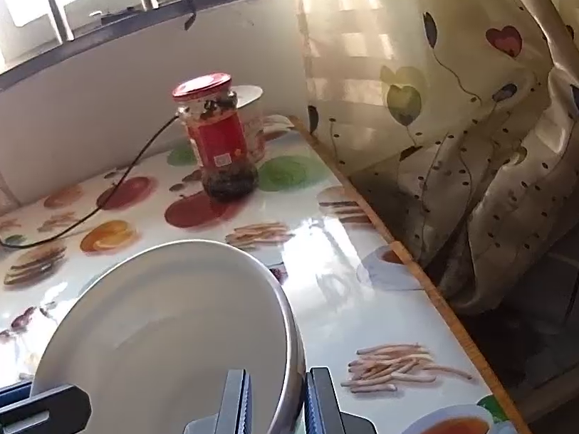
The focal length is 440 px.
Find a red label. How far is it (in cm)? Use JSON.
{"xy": [218, 142], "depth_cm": 45.1}
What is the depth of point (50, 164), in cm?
64.4
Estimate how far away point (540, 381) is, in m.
0.55
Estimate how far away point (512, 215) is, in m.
0.46
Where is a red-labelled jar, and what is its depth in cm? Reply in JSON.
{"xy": [206, 100], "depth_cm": 42.1}
